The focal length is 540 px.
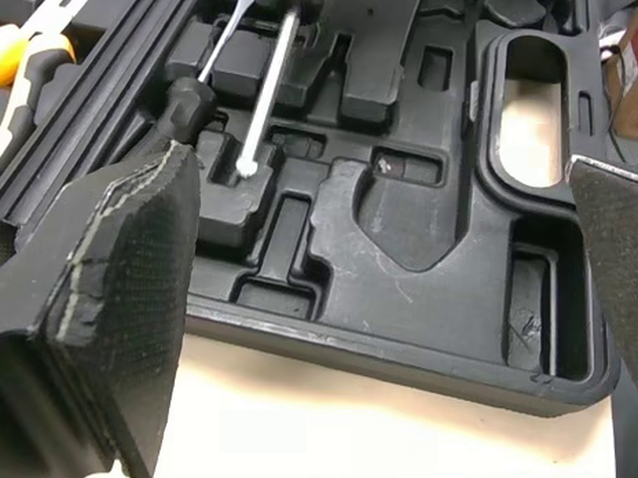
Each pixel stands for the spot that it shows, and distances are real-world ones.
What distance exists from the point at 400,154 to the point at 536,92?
7.7 centimetres

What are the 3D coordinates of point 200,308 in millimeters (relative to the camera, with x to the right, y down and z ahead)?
(-35, 20, 165)

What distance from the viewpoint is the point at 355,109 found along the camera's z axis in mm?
215

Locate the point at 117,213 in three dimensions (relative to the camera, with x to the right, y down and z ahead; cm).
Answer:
(-2.5, -0.3, 6.8)

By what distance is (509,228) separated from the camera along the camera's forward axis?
0.183 metres

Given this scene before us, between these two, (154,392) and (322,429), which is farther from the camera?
(322,429)

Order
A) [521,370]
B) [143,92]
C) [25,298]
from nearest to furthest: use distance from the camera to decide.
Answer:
[25,298], [521,370], [143,92]

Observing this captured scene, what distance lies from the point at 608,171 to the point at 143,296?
7.3cm

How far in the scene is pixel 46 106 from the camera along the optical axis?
20.3cm

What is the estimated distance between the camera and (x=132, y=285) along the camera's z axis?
6.7 cm

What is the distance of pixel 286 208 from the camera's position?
204mm

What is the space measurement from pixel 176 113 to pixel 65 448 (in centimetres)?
16.2

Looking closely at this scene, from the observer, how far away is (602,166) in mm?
86

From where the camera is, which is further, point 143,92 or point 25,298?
point 143,92

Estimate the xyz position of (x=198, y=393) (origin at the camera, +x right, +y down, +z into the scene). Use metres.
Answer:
(-0.040, 0.051, 0.185)

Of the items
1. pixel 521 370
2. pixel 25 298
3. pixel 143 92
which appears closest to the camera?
pixel 25 298

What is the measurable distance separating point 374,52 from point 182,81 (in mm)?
81

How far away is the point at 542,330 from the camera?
0.580 ft

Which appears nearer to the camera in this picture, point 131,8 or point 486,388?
point 486,388

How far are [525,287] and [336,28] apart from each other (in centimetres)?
13.7

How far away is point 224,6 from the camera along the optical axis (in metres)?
0.249

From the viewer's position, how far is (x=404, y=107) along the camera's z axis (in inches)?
8.96

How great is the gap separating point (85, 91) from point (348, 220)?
0.109 m
